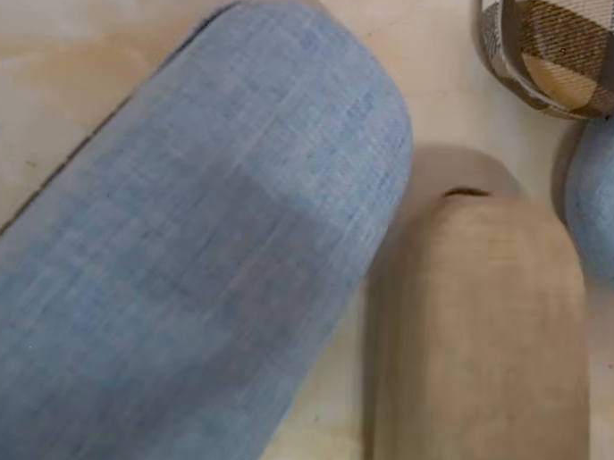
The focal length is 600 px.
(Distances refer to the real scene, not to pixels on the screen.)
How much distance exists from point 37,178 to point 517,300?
114 mm

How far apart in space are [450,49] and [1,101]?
12.4cm

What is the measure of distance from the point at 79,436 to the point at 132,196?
3.8 cm

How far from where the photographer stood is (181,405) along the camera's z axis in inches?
4.84

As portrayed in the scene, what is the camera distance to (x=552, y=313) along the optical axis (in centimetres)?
15.7

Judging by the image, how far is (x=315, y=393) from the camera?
170mm

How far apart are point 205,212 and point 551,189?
0.456 ft

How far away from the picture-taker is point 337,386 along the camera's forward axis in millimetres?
173

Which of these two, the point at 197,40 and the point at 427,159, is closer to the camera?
the point at 197,40

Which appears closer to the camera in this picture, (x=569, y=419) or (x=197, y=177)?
(x=197, y=177)

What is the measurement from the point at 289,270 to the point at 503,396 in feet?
0.208

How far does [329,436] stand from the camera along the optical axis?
0.564 feet

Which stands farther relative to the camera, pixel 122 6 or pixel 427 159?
pixel 427 159

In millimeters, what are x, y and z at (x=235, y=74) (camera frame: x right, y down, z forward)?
(-14, -30, 129)

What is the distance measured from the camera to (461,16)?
0.197 metres

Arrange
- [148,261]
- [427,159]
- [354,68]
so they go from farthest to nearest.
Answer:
1. [427,159]
2. [354,68]
3. [148,261]

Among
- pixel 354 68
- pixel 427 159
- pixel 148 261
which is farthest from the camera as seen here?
pixel 427 159

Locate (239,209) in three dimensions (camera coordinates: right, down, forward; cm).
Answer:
(-1.2, -0.4, 12.7)

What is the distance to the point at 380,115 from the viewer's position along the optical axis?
146 millimetres

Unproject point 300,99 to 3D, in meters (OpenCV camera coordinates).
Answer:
(-0.001, -0.027, 0.135)

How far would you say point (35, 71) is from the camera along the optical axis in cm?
14.8

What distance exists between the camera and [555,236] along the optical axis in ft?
0.530

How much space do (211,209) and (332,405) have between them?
0.072m
